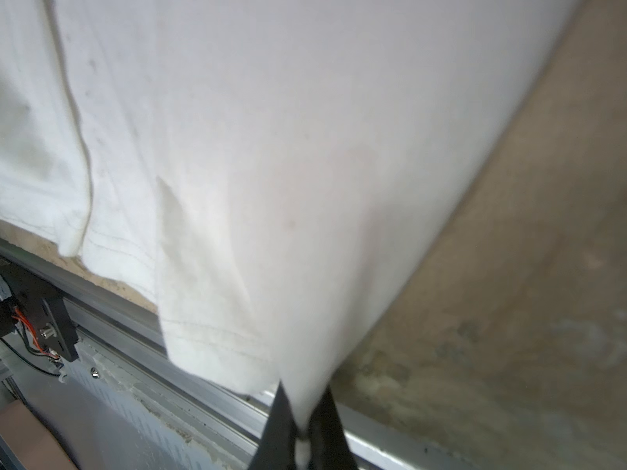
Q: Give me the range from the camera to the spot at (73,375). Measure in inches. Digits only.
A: 10.0
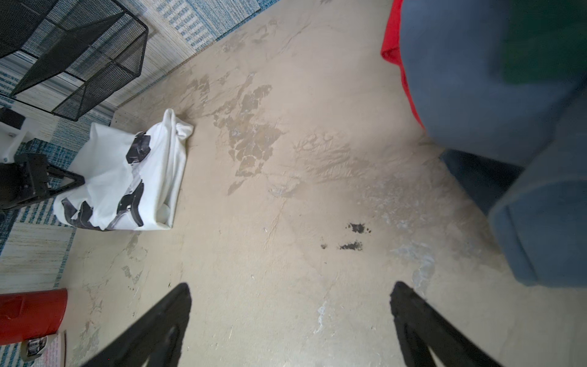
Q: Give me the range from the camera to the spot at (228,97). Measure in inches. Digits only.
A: 14.6
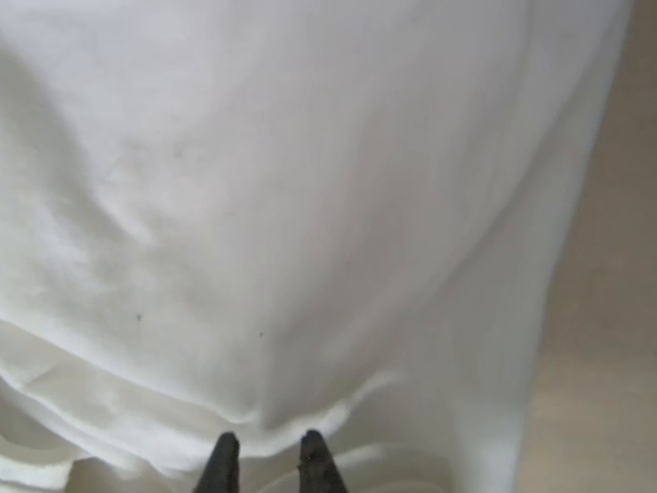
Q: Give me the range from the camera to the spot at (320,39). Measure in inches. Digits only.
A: 4.3
